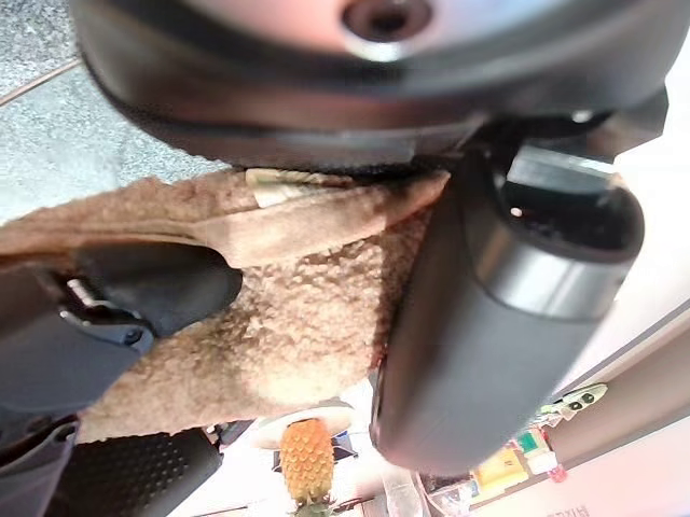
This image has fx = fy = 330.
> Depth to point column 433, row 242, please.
6.2 centimeters.
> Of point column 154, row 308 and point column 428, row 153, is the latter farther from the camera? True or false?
False.
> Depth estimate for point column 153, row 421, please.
11.0 centimeters.
